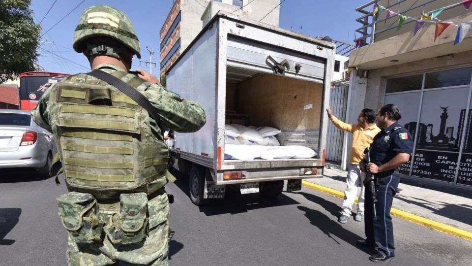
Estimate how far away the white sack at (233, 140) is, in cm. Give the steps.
Opposite edges: (224, 143), (241, 143)
Physical size ≈ 31.6 cm
Size in the image = 241 - 224 = 17 px
Focal length ≈ 220 px
Depth = focal length · physical size / size in the image = 220 · 31.6 / 17 = 408.9 cm
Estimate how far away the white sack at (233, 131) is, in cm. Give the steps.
Opposite edges: (225, 129), (240, 133)
Physical size ≈ 31.8 cm
Size in the image = √((240 - 225)² + (133 - 129)²) = 16 px
Depth = focal length · physical size / size in the image = 220 · 31.8 / 16 = 437.2 cm
